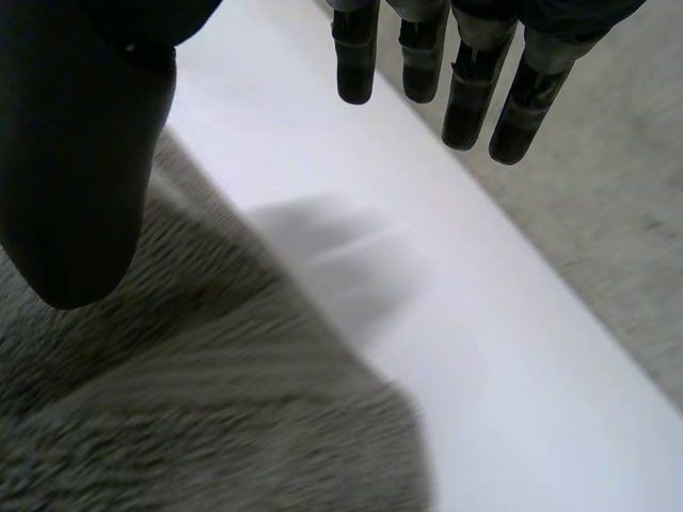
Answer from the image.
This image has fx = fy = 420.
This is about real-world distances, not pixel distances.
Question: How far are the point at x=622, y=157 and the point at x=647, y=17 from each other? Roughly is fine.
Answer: 13 cm

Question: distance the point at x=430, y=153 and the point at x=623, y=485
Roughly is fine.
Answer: 36 cm

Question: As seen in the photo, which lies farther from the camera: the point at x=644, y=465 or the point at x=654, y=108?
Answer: the point at x=654, y=108

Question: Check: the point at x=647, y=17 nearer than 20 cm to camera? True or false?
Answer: false

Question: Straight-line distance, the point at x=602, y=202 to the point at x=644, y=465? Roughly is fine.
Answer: 26 cm

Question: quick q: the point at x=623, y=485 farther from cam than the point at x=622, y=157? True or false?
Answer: false

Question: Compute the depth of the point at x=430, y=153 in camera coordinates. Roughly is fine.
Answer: 49 cm

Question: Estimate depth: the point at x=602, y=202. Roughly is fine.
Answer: 45 cm

